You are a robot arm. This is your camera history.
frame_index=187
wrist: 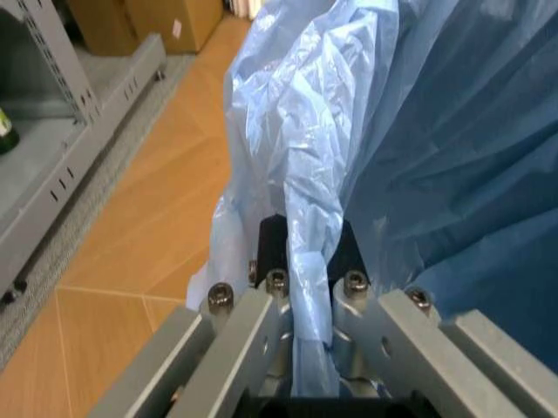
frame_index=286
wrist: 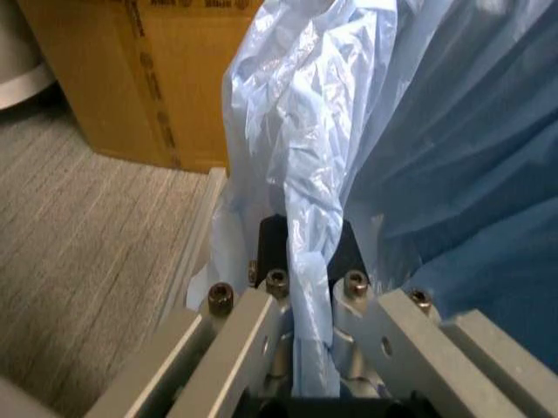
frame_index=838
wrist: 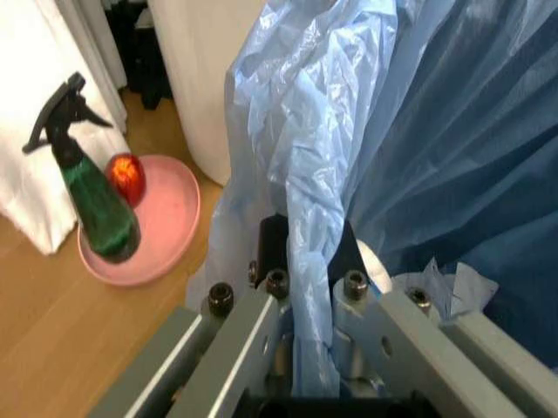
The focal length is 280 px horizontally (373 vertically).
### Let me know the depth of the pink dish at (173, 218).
52.1cm

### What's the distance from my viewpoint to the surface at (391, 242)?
26.5cm

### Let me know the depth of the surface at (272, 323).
8.6cm

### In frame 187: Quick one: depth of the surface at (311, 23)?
12.2cm

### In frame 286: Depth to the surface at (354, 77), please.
12.1cm

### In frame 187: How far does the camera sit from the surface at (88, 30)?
119.7cm

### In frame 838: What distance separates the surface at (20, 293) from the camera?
47.1cm

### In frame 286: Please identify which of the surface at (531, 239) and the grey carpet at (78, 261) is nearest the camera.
the surface at (531, 239)

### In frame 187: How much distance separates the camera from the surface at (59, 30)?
66.0cm

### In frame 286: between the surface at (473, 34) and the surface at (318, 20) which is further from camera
the surface at (473, 34)

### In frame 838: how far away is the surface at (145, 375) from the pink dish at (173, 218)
48.2cm

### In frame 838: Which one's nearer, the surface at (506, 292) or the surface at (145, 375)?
the surface at (145, 375)

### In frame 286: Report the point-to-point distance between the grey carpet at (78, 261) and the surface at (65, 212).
13.4cm

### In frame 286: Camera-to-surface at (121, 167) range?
74.3cm

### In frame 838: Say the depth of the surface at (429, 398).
6.5cm

